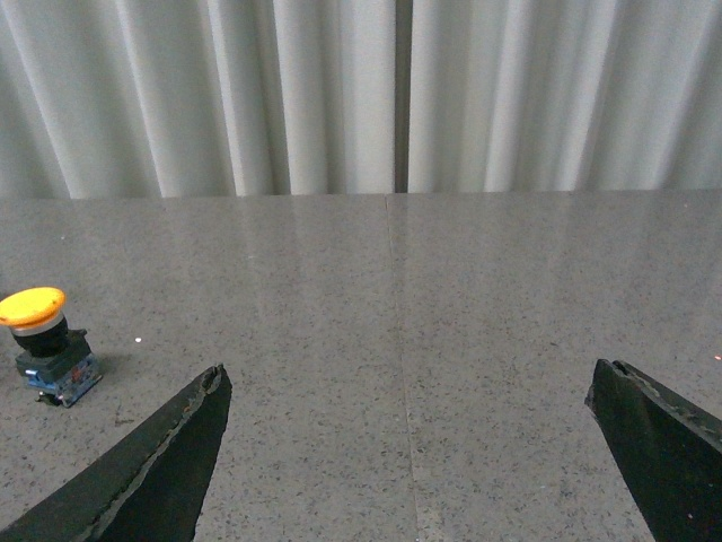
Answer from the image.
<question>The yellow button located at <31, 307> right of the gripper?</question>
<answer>No.</answer>
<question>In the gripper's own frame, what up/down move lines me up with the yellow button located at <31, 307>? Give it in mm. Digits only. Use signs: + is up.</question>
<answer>-84</answer>
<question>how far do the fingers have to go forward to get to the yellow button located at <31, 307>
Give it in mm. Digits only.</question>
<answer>151</answer>
